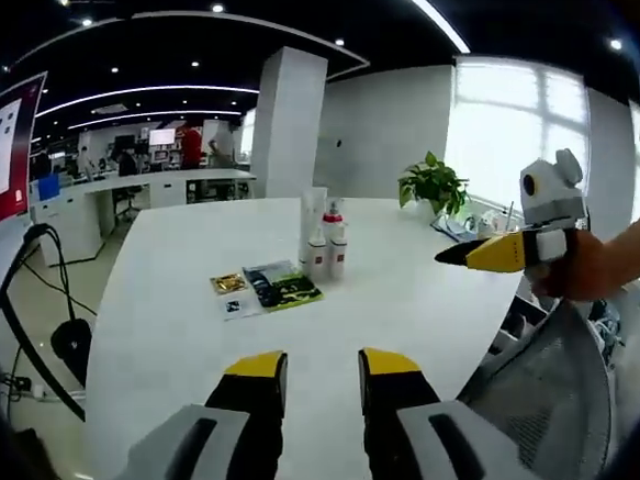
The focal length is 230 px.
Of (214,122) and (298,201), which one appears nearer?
(298,201)

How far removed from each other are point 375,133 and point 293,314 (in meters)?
3.12

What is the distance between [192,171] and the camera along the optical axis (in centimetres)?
272.8

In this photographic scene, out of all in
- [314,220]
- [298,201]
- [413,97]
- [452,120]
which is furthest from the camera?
[413,97]

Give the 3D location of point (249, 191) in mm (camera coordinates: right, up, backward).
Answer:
(-965, 667, -3048)

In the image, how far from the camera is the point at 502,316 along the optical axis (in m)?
0.38

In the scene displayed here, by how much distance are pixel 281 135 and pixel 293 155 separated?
1.019ft

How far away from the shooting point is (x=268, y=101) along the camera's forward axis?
8.346ft

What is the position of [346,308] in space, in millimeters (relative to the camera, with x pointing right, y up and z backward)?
(47, -122, -402)

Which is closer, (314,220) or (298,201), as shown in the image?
(314,220)

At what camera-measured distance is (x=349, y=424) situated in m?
0.19

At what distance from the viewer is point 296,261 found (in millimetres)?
552

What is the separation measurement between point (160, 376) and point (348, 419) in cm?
23.1

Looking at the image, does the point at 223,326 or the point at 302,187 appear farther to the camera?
the point at 302,187

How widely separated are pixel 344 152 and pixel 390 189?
1.02m

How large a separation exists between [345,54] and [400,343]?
3612mm

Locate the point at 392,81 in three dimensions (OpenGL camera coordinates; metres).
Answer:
(0.997, 2.197, -2.557)

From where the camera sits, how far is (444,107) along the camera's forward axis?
2.12m

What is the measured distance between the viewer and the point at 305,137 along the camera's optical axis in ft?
9.20

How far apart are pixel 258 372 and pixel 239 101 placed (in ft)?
21.96

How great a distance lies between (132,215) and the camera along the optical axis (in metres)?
2.90

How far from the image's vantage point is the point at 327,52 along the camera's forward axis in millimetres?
2507

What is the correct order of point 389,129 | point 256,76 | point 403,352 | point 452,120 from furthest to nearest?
point 256,76 > point 389,129 > point 452,120 > point 403,352
